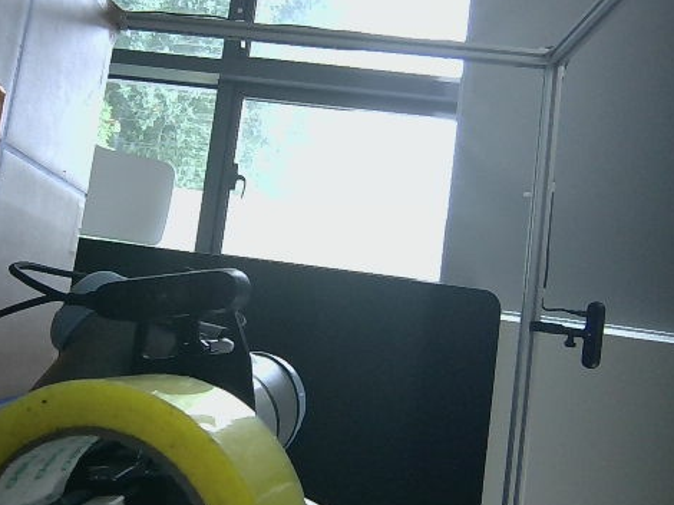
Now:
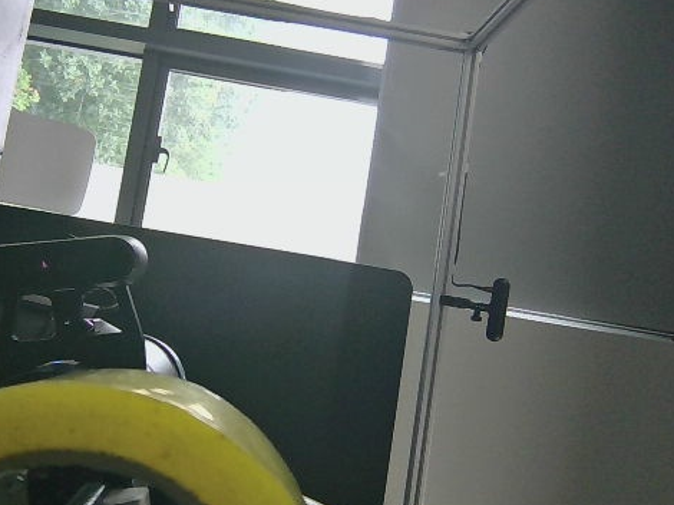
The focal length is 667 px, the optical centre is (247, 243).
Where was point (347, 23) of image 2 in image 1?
[419, 48]
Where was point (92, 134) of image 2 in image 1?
[171, 165]
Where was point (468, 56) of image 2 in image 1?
[549, 72]
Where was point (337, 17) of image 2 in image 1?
[409, 43]
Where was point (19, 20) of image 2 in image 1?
[99, 69]
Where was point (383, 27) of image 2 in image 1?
[458, 49]
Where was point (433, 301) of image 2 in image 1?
[523, 329]
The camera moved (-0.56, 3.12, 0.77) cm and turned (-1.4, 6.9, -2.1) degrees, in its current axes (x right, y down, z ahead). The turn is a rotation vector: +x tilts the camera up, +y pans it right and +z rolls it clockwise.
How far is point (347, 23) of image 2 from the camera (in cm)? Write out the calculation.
Same point in image 1: (419, 48)
Lens distortion: small
Without the rotation = (419, 48) rotated by (1.4, -6.9, 2.1) degrees = (344, 40)
Disparity in y = 40 - 23 = 17 px
Pixels from centre = 40 - 243 = -203 px
Depth = (focal length × move down - pixels from centre × move ahead) / disparity = (667 × 3.12 - (-203) × 0.77) / 17 = (2081.04 - (-156.31)) / 17 = 2237.35 / 17 = 131.6 cm
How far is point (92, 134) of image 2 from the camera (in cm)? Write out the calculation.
Same point in image 1: (171, 165)
Lens distortion: small
Without the rotation = (171, 165) rotated by (1.4, -6.9, 2.1) degrees = (91, 142)
Disparity in y = 142 - 134 = 8 px, too small to triangulate
Depth by eye ≈ 253.7 cm
